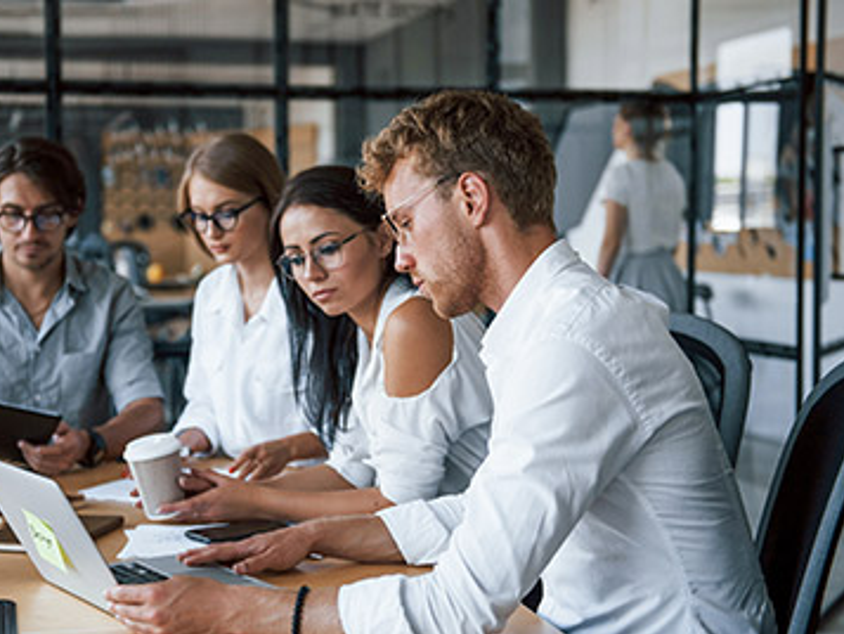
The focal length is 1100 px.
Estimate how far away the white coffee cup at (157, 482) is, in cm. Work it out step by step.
Endpoints: (154, 433), (155, 520)
Physical size ≈ 14.9 cm
Apparent size = √((155 - 154)² + (520 - 433)²) = 87 px
Distance from the camera = focal length · physical size / apparent size = 1100 · 14.9 / 87 = 188.4 cm
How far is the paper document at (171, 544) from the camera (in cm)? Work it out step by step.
Endpoints: (123, 532), (215, 525)
Physical size ≈ 15.2 cm
Apparent size = √((215 - 123)² + (532 - 525)²) = 92 px
Distance from the camera = focal length · physical size / apparent size = 1100 · 15.2 / 92 = 181.7 cm
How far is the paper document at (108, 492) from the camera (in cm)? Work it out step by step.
Endpoints: (81, 490), (133, 491)
Physical size ≈ 10.5 cm
Apparent size = √((133 - 81)² + (491 - 490)²) = 52 px
Distance from the camera = focal length · physical size / apparent size = 1100 · 10.5 / 52 = 222.1 cm
